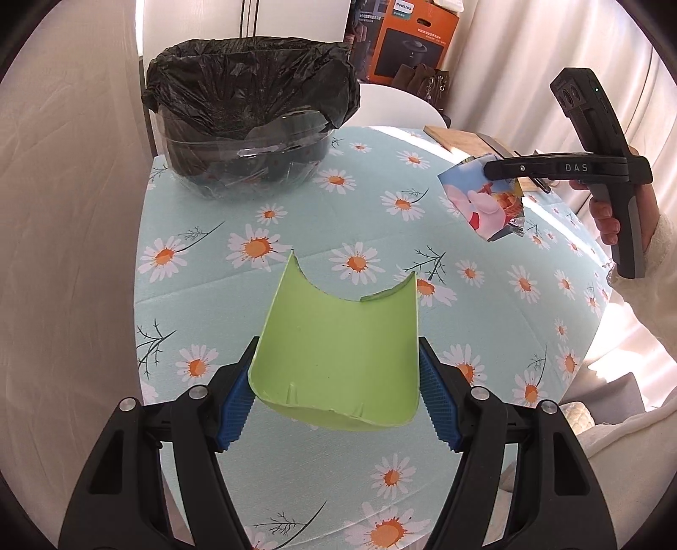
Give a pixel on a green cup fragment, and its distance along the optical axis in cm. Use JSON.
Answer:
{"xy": [338, 351], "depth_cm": 11.7}

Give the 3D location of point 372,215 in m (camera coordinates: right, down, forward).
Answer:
(0.044, -0.074, 0.317)

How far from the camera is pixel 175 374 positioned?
170 mm

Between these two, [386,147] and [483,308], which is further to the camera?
[386,147]

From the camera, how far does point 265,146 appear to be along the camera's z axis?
0.23 m

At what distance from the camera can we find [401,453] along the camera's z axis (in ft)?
0.54

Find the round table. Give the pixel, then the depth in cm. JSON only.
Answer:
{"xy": [220, 270], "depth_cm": 23.5}

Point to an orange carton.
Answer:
(417, 40)

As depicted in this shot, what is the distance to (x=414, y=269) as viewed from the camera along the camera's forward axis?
0.901 ft

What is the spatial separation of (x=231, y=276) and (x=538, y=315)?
0.37 metres

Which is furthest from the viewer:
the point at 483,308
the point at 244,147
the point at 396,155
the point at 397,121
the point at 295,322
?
the point at 397,121

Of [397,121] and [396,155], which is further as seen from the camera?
[397,121]

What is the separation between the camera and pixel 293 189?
0.32 m

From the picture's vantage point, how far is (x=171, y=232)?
0.829 feet

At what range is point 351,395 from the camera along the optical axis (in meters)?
0.10

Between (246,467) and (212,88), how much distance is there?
29.9cm

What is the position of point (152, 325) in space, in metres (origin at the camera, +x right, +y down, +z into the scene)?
(-0.167, 0.046, 0.189)

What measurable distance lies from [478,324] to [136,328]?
34.1 cm

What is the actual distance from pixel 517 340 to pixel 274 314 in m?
0.27

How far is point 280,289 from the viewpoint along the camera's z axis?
0.12 meters
